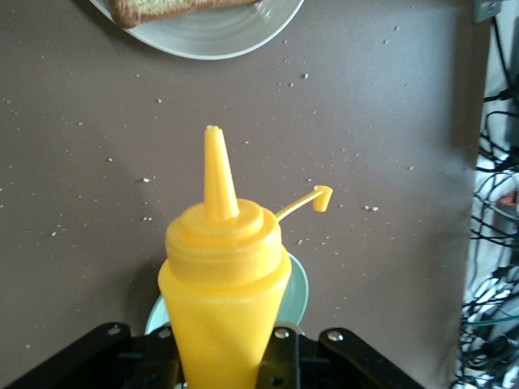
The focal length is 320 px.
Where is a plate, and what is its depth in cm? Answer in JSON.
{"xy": [224, 32], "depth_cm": 25.3}
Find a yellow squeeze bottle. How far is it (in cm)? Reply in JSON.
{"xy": [224, 275], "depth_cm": 9.3}
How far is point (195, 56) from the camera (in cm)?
24.0
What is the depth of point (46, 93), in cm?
22.8
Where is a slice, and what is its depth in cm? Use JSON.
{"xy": [128, 12], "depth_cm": 19.6}
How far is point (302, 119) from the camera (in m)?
0.333
